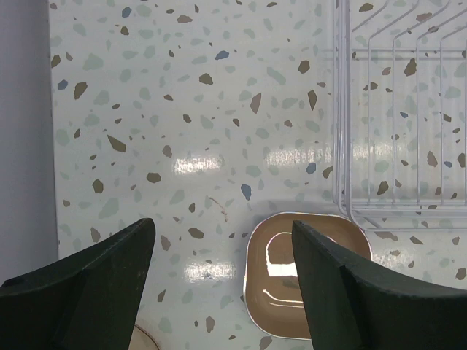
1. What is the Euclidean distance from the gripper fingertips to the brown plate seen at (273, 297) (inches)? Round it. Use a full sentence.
The brown plate seen at (273, 297) is located 10 in from the end effector's fingertips.
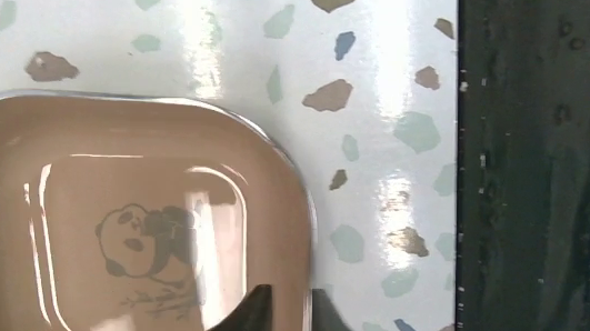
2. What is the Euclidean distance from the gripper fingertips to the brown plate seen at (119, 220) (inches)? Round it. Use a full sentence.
The brown plate seen at (119, 220) is located 3 in from the end effector's fingertips.
